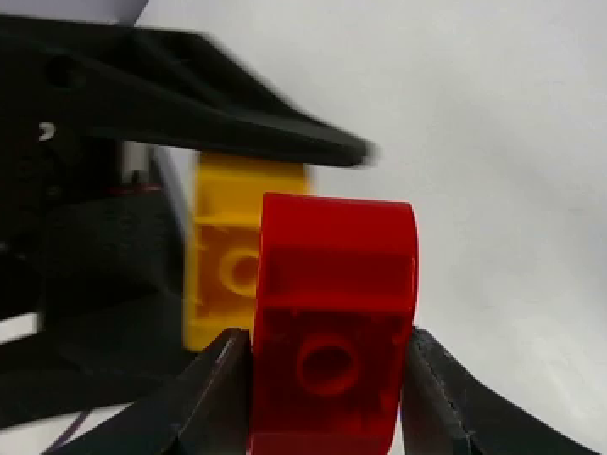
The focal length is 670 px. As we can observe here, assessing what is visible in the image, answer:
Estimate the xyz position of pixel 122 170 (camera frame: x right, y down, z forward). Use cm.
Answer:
(-6.0, -1.9, 22.4)

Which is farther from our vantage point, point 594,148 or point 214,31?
point 214,31

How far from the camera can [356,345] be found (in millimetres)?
135

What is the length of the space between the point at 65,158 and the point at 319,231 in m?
0.107

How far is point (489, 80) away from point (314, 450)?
292 millimetres

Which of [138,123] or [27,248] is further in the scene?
[27,248]

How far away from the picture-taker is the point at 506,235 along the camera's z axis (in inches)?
14.07

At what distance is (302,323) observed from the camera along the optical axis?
133 mm

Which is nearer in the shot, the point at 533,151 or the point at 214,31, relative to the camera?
the point at 533,151

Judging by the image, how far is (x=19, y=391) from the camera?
0.608 feet

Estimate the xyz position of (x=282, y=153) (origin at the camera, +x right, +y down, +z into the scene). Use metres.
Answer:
(-0.005, -0.018, 0.167)

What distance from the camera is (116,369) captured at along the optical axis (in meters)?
0.192

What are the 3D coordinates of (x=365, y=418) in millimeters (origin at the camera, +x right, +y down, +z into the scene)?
(13, 41, 141)

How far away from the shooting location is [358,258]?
0.430ft

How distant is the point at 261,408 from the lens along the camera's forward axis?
5.52 inches

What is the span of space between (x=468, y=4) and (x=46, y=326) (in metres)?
0.312

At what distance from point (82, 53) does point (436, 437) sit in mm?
136

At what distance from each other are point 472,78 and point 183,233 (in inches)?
8.74

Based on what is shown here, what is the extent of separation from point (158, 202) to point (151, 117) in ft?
0.220

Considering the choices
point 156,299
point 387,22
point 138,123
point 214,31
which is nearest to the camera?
point 138,123

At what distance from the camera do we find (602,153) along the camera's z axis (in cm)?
32.6

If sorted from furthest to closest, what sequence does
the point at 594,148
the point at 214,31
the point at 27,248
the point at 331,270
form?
the point at 214,31, the point at 594,148, the point at 27,248, the point at 331,270

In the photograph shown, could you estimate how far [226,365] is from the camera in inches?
4.60
